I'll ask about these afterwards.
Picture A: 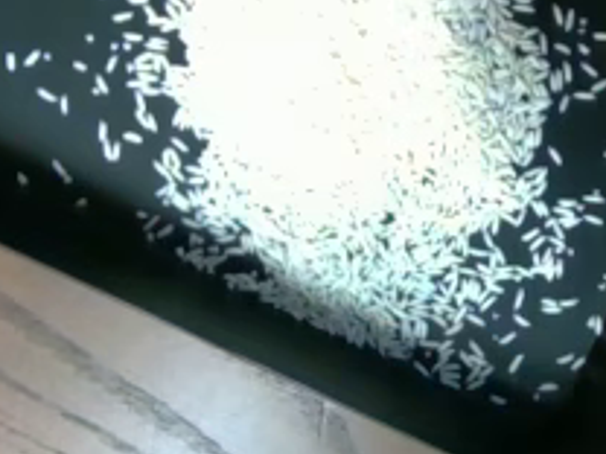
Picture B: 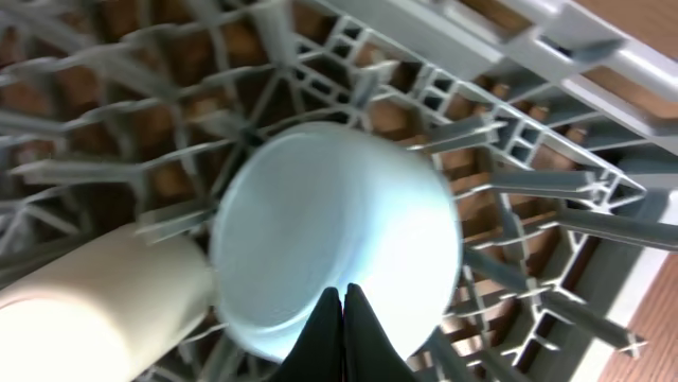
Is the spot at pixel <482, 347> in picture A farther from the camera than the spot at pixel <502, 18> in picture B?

Yes

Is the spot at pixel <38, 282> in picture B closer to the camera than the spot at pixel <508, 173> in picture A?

Yes

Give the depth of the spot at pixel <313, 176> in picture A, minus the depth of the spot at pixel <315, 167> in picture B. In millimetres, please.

163

